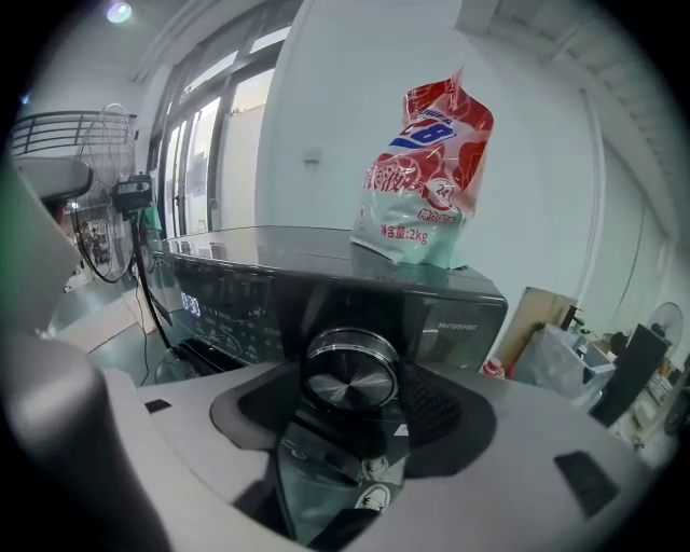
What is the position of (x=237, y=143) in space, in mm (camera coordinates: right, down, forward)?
(-1079, -1315, 1142)

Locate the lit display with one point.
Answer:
(190, 306)

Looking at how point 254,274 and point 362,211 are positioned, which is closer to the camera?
point 254,274

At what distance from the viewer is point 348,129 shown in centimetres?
68.2

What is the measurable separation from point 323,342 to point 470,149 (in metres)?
0.195

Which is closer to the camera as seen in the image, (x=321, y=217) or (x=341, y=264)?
(x=341, y=264)

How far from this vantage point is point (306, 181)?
32.34 inches

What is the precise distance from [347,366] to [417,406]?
0.043m

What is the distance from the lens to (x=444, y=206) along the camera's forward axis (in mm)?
120

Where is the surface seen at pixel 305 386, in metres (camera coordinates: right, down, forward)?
(-0.026, 0.066, 0.088)

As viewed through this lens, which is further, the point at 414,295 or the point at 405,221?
the point at 405,221

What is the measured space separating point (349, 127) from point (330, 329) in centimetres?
100.7

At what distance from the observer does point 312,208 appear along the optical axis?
2.834 ft

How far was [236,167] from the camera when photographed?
4.020ft

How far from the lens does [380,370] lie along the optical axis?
0.080m

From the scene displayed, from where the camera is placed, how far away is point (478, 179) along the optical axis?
116 mm

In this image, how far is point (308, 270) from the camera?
0.319 feet

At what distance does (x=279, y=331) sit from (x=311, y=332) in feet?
0.073
